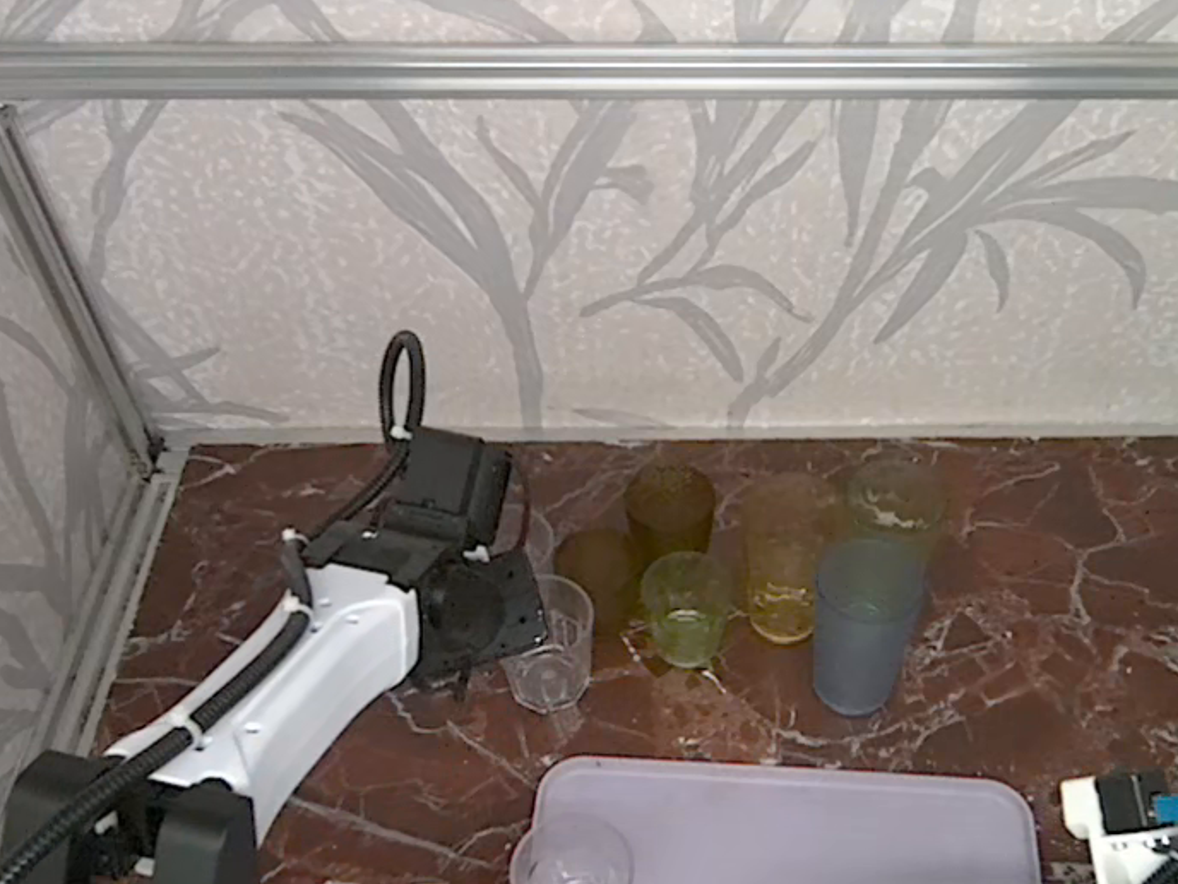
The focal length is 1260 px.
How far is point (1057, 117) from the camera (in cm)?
103.7
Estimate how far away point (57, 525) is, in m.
1.138
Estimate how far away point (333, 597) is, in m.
0.629
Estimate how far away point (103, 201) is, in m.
1.075
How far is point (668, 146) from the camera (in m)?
1.048
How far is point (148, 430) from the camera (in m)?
1.252
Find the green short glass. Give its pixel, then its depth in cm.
(689, 593), 107.2 cm
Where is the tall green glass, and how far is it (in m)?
(896, 478), 1.270 m
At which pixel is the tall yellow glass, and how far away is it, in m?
(776, 521), 1.048 m
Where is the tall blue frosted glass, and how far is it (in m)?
(872, 585), 1.035 m
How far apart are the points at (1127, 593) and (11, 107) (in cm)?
100.5
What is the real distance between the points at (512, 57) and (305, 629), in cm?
55.5
